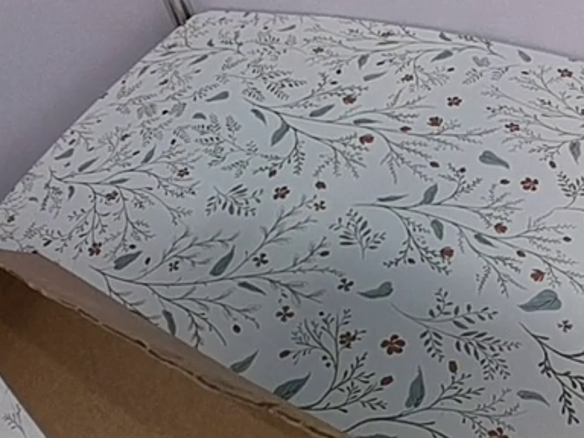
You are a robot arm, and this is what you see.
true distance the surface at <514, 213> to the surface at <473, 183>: 0.051 meters
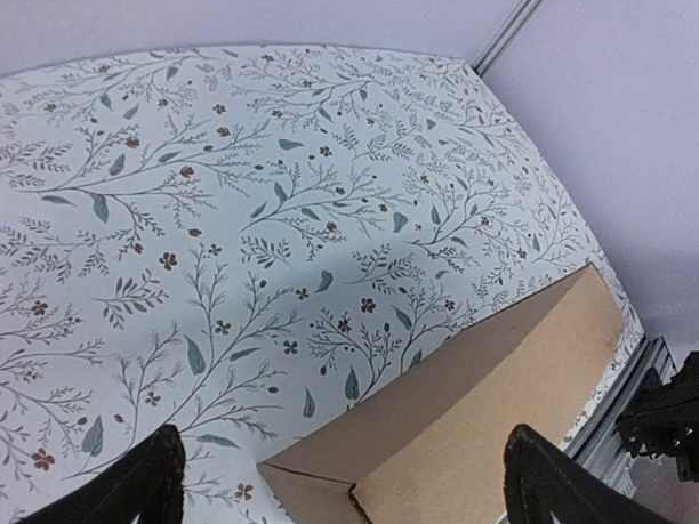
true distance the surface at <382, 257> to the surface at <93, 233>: 0.298 meters
